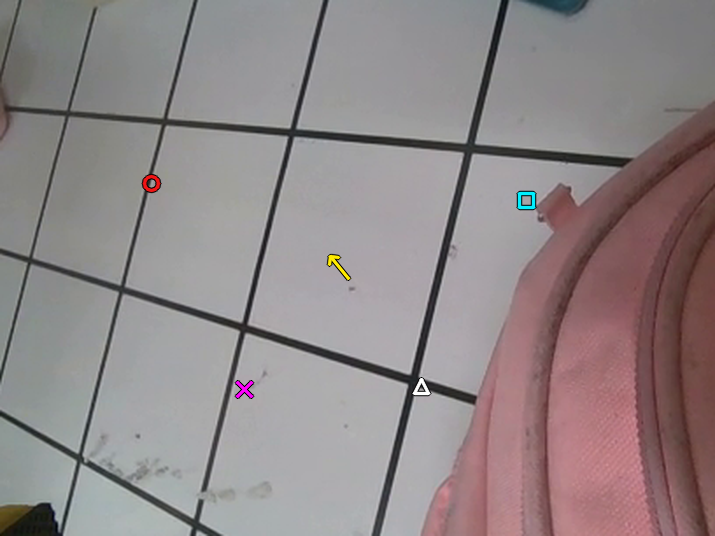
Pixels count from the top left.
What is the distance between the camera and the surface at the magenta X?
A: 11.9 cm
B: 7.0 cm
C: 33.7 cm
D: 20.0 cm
C
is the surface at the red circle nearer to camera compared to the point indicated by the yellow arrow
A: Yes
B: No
B
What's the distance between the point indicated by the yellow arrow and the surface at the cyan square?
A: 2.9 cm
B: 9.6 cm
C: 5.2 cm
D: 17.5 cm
B
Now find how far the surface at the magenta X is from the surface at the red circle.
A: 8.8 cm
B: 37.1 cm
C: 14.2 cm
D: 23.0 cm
C
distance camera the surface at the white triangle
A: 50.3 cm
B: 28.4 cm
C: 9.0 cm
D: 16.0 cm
B
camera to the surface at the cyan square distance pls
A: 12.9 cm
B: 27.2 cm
B
